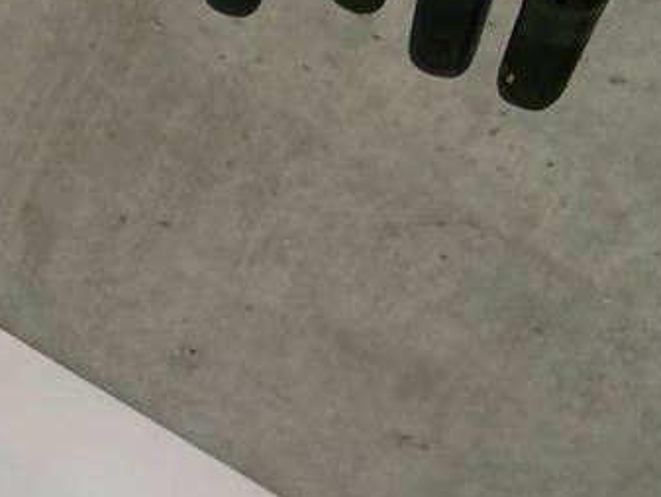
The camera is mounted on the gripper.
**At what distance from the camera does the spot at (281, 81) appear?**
655 mm

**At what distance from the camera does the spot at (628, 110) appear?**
644 mm

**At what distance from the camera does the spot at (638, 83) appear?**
641 mm

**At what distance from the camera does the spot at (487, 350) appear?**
678 mm

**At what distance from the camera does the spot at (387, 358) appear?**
684 mm

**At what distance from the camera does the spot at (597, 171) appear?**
652 mm

